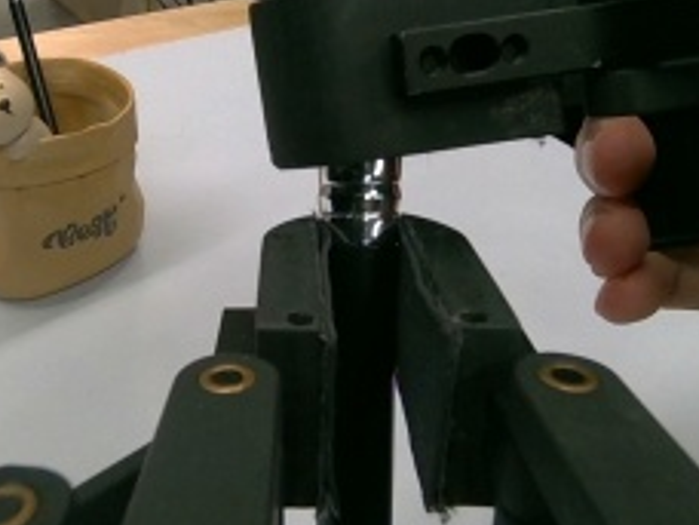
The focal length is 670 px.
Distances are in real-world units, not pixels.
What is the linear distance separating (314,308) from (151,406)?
193mm

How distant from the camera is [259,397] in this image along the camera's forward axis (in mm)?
66

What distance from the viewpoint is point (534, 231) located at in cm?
37.8

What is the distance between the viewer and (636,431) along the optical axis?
2.56 inches

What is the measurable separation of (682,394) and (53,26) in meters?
1.876

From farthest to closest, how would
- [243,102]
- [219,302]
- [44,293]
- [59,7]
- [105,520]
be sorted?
1. [59,7]
2. [243,102]
3. [219,302]
4. [44,293]
5. [105,520]

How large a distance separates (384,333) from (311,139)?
1.09 inches

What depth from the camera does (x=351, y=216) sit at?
0.286ft

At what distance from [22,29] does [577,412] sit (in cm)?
28.2

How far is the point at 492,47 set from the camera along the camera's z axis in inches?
2.88

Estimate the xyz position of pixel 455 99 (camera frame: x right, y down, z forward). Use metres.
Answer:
(0.012, -0.018, 0.075)

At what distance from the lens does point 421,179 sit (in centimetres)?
39.8

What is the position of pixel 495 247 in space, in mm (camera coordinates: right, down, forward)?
(76, -9, 360)

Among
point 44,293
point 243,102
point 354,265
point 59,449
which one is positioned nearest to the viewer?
point 354,265

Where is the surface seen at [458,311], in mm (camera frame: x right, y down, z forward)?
(12, 5, 77)

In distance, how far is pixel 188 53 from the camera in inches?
18.66

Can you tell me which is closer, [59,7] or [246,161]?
[246,161]

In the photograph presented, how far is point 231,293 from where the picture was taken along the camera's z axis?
0.984 feet

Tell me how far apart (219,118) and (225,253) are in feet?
0.422

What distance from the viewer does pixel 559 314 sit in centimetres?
32.8

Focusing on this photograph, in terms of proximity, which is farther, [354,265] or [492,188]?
[492,188]

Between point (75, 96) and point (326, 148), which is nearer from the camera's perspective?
point (326, 148)
